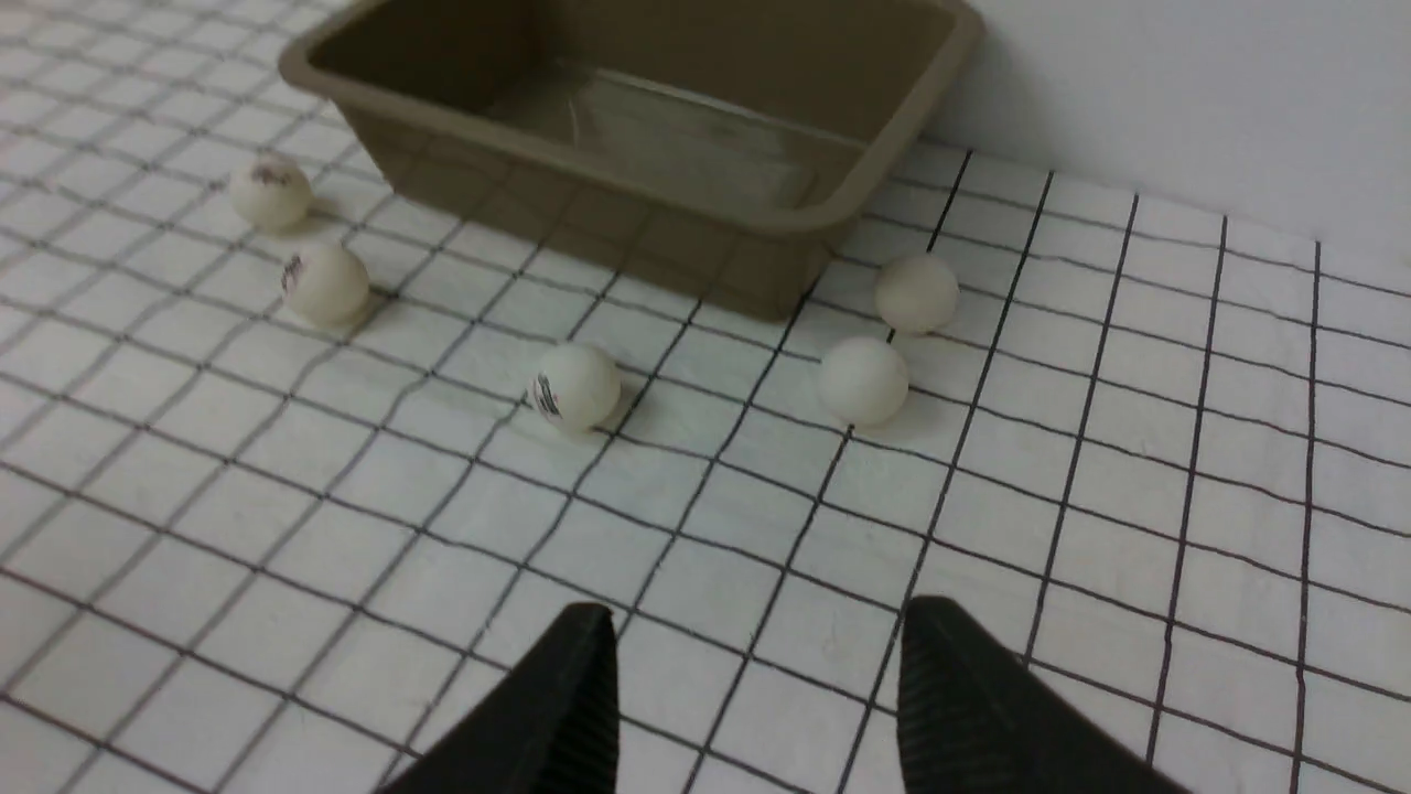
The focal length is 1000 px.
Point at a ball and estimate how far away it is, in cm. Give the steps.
Location: (864, 378)
Endpoints: (817, 382), (908, 382)
Apparent size = 908 - 817 = 91 px
True size: about 3.9 cm
Depth = focal length * true size / apparent size = 1000 * 3.9 / 91 = 42.9 cm
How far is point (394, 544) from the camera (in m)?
0.40
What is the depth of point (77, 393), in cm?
44.8
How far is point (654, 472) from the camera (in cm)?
42.5
